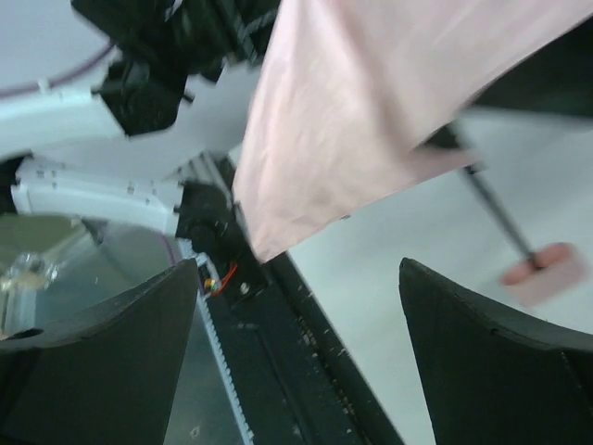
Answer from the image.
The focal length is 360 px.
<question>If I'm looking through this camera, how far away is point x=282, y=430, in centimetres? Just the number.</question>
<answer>43.0</answer>
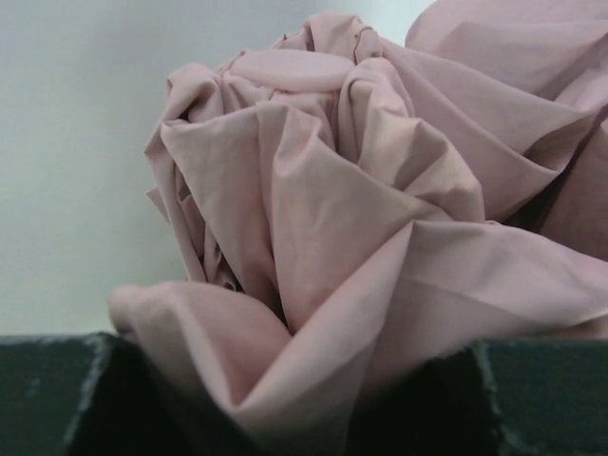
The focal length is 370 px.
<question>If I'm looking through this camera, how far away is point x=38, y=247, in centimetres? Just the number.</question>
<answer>13.5</answer>
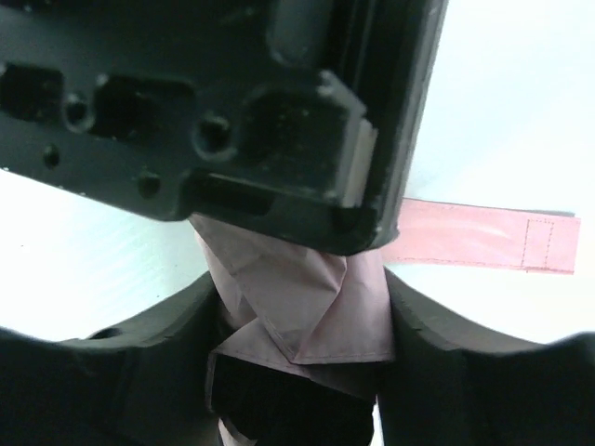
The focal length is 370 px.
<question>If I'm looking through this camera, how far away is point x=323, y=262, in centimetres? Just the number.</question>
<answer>10.8</answer>
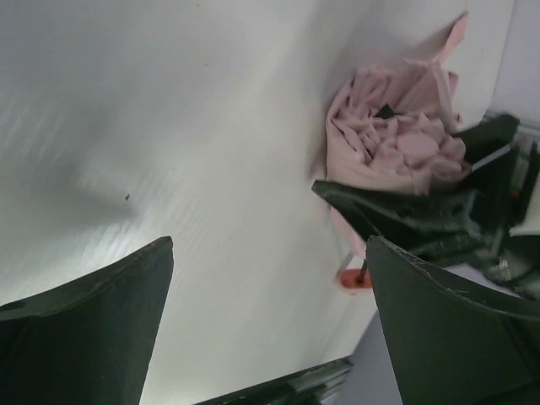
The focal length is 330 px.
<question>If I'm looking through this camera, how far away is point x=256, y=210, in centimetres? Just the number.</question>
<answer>22.8</answer>
